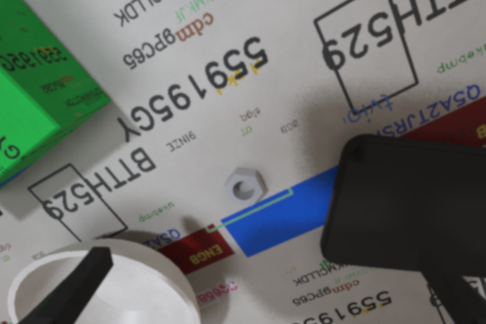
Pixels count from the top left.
- Give the lateral move that would center the gripper on the bowl near 119,311. Measure in cm.
- Compared with the fingertips, the bowl near 119,311 sits off to the side by 8.7 centimeters to the left.
- Gripper needs to face the spot at pixel 97,138. What's the shift across and up/down? Measure in cm.
- The horizontal and vertical correction to target the spot at pixel 97,138 is 7.7 centimeters to the left and 2.6 centimeters up.
- Sideways move to line up with the phone, please. Measure in cm.
- The side offset from the fingertips to the phone works out to 7.9 centimeters to the right.
- how should the end effector move to reach the spot at pixel 217,82, relative to itself
Measure in cm.
- Relative to the jaws and in their own frame, the spot at pixel 217,82 is 2.0 centimeters to the left, 5.2 centimeters up and 5.0 centimeters forward.
- How much approach distance remains between the fingertips and the nut? Measure in cm.
- The along-axis distance from the fingertips to the nut works out to 4.9 centimeters.
